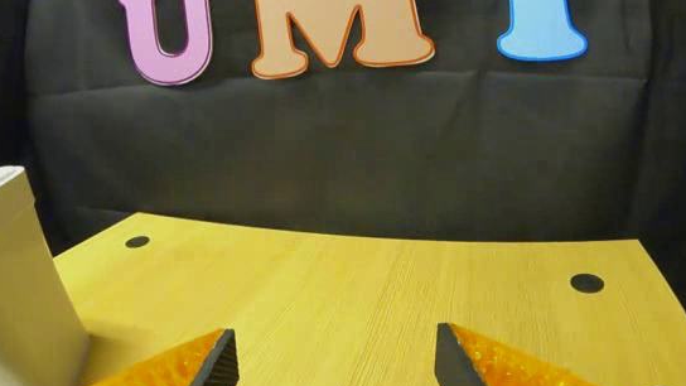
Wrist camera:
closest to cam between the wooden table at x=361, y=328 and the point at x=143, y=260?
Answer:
the wooden table at x=361, y=328
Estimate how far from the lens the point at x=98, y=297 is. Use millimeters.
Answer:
~569 mm
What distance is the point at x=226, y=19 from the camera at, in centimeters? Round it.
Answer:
~76 cm
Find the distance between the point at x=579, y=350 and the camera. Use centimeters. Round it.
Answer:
~40 cm
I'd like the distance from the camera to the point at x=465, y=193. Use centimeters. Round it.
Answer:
~74 cm
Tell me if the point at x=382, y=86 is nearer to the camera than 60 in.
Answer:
yes
